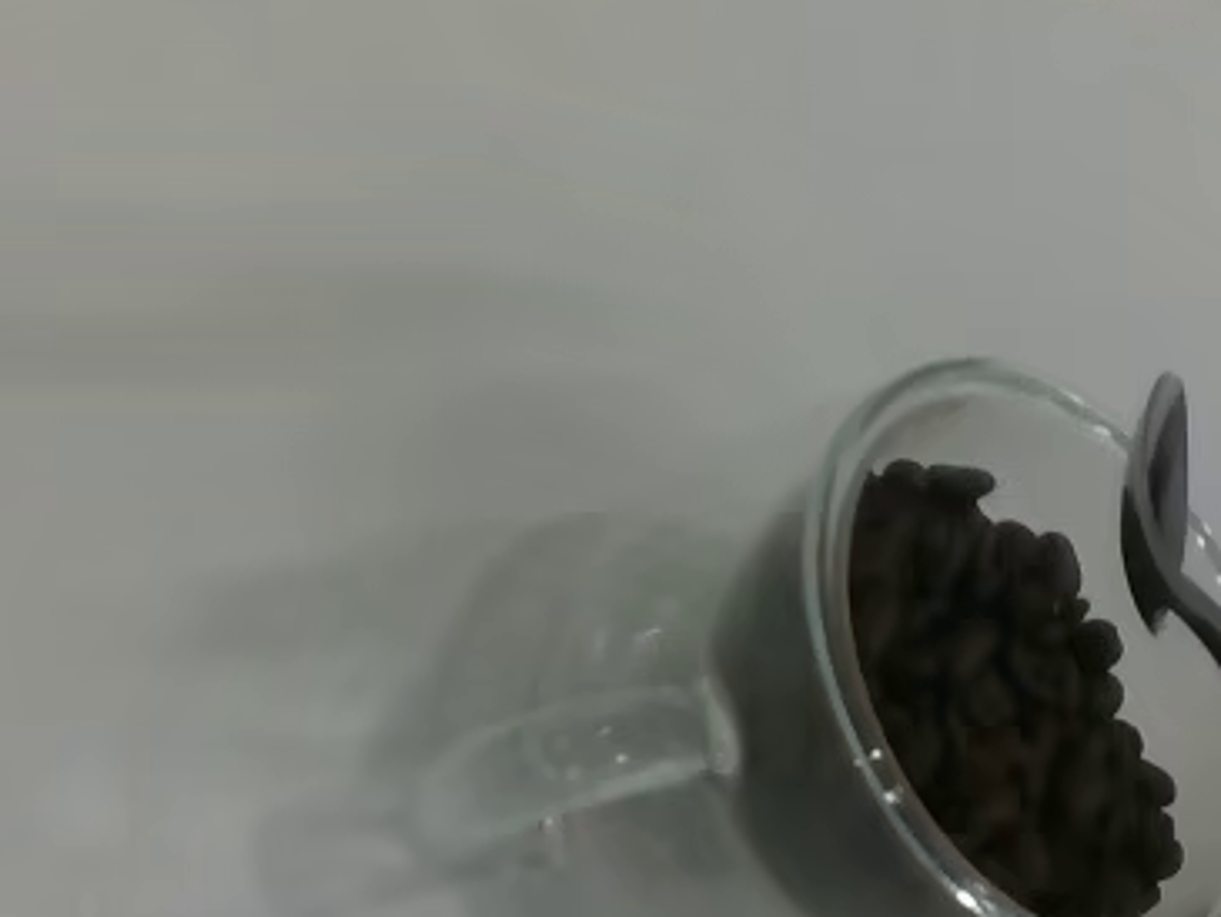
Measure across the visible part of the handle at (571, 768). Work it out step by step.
True span ≈ 1.3 cm
Endpoints: (553, 708), (584, 807)
Apparent span = √((584 - 553)² + (807 - 708)²) = 104 px
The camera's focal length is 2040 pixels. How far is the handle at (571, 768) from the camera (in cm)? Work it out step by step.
Depth = focal length × true span / apparent span = 2040 × 1.3 / 104 = 25.5 cm
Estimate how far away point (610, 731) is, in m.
0.248
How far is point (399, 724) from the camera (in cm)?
30.1
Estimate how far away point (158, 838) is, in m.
0.272
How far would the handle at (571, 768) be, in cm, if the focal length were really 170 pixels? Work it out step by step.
Depth = focal length × true span / apparent span = 170 × 1.3 / 104 = 2.1 cm
